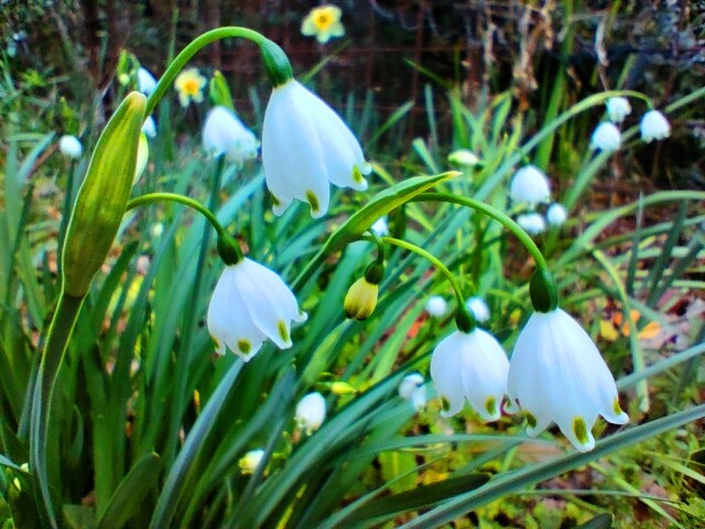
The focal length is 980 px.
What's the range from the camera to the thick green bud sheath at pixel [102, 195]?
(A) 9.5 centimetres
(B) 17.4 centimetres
B
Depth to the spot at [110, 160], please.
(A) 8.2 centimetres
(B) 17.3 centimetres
B
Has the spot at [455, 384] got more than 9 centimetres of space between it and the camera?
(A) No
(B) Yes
B
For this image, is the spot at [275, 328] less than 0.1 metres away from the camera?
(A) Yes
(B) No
B
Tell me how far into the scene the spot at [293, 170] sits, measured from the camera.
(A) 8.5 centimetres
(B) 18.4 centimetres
B
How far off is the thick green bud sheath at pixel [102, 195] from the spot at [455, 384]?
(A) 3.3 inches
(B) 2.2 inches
A
